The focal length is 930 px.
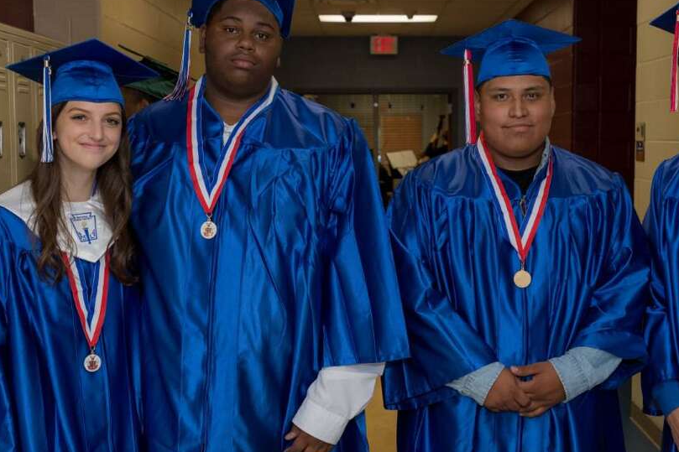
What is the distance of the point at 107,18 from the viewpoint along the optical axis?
195 inches

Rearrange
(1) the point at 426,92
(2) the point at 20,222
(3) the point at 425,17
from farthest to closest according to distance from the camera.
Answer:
1. (1) the point at 426,92
2. (3) the point at 425,17
3. (2) the point at 20,222

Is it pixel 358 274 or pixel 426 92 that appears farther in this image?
pixel 426 92

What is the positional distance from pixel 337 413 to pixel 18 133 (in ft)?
6.54

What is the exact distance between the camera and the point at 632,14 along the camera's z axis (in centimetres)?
693

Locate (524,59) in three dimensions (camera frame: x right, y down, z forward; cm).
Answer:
(43, -39, 218)

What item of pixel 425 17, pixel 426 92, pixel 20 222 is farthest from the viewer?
pixel 426 92

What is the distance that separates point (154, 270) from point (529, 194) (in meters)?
0.88

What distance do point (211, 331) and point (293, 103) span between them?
55 centimetres

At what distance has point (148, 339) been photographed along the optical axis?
1994 mm

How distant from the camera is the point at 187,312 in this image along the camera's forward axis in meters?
1.93

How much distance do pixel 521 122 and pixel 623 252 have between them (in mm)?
394

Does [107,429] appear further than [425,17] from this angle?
No

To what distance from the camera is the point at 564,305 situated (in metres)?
2.14

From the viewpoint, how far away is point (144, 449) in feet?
6.66

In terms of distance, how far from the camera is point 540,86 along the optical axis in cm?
219

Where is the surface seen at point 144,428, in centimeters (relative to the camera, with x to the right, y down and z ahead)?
(-42, 44, 201)

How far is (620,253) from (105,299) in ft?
3.87

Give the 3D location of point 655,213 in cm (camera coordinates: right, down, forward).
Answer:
(79, -3, 229)

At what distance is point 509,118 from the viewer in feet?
7.10

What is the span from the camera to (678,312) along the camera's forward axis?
216 cm

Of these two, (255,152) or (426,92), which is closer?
(255,152)

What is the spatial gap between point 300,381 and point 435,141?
9.89m
